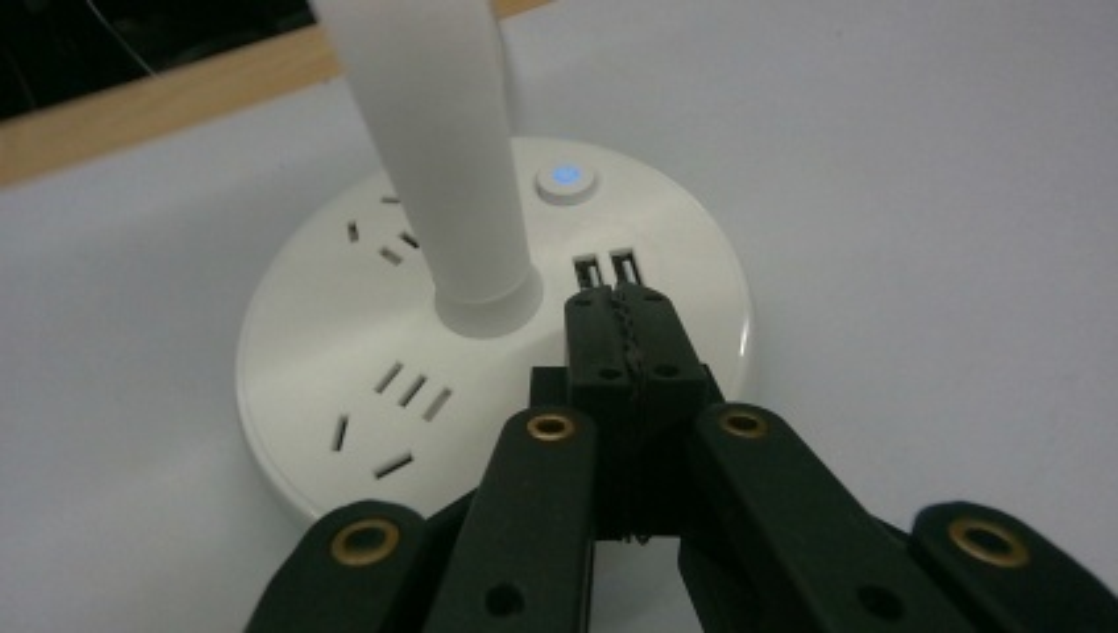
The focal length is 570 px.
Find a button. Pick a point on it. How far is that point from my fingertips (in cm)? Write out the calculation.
Where the fingertips would meet: at (607, 354), depth ≈ 11.4 cm
Button: at (565, 178), depth ≈ 14.8 cm
Ahead = object depth - fingertip depth = 14.8 - 11.4 = 3.4 cm
Right of the fingertips ≈ -0.8 cm
Down from the fingertips ≈ -4.3 cm
Straight-line distance = sqrt(ahead^2 + right^2 + down^2) = sqrt(3.4^2 + (-0.8)^2 + (-4.3)^2) = 5.5 cm
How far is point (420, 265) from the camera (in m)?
0.136
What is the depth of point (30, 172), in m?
0.249
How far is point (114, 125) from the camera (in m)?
0.270
